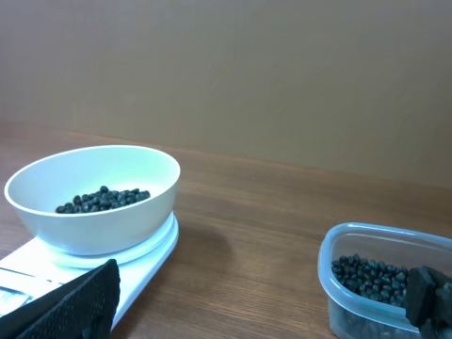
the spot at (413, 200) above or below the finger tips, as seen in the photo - Above.
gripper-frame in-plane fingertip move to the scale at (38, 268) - Left: 23.4 cm and down: 14.8 cm.
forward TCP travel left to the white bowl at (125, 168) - 29.8 cm.
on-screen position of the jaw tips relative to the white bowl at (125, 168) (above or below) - Below.
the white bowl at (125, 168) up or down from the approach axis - Down.
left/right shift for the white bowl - Left: 19.3 cm.
